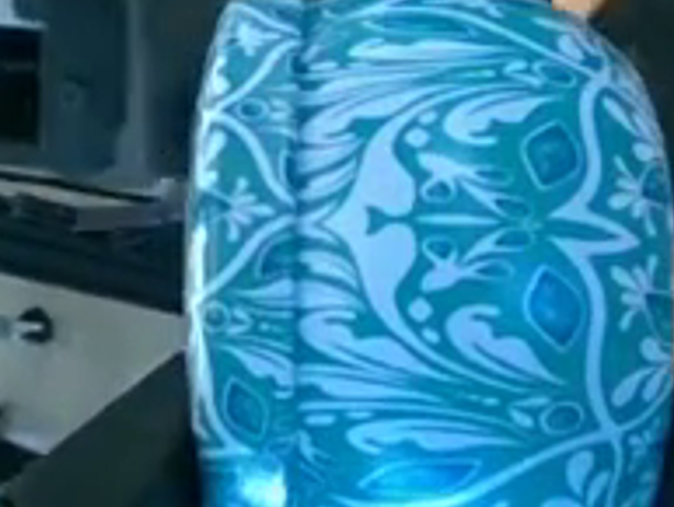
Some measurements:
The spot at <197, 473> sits 8.9 centimetres from the camera.
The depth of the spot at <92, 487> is 7.6 centimetres.
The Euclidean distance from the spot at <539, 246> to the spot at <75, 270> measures 57.6 centimetres.
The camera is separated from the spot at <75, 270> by 63.9 centimetres.
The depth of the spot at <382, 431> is 8.6 centimetres.
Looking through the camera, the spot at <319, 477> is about 8.8 centimetres away.
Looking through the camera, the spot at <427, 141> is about 8.9 centimetres away.
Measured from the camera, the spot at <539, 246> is 8.7 centimetres away.
